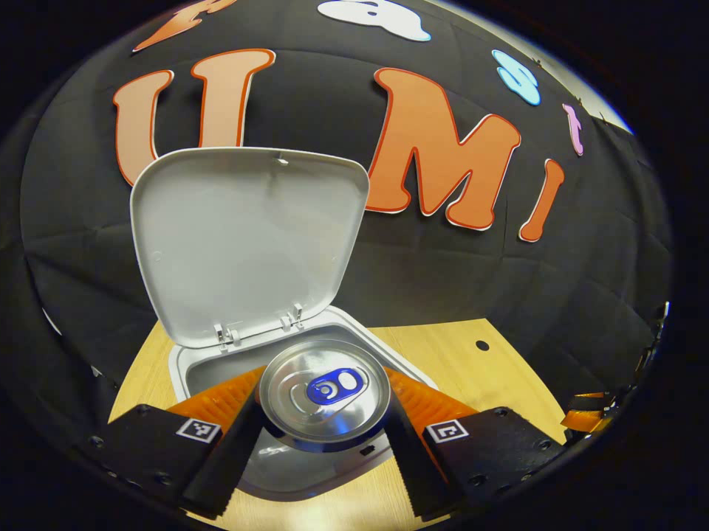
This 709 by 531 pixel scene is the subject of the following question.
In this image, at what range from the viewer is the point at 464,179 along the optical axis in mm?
434

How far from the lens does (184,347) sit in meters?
0.18

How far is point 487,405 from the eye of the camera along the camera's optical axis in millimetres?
452

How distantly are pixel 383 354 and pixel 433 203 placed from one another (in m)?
0.35

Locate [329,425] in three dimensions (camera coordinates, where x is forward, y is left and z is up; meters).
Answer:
(0.087, 0.008, -0.086)

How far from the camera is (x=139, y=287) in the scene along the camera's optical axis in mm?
424

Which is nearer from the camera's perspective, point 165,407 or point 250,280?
point 250,280

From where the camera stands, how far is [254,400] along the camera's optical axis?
0.09 metres

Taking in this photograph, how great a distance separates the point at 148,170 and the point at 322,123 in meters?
0.30

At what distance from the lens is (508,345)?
2.351 feet

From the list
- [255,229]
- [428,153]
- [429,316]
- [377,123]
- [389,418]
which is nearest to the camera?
[389,418]

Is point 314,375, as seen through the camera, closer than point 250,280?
Yes

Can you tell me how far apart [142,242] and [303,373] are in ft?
0.48

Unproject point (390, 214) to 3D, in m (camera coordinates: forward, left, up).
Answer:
(0.455, -0.073, 0.113)

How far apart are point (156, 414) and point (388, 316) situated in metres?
0.66

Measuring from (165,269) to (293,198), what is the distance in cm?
12.6

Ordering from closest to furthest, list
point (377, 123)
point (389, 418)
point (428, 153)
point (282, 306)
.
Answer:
point (389, 418)
point (282, 306)
point (377, 123)
point (428, 153)

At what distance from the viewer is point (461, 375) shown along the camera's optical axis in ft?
1.85

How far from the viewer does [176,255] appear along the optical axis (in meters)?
0.14

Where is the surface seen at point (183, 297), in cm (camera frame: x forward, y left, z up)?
(16.1, 14.4, -3.0)

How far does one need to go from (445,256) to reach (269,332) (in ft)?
1.53

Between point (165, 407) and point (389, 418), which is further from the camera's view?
point (165, 407)

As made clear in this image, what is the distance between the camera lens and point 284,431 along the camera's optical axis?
0.264 feet
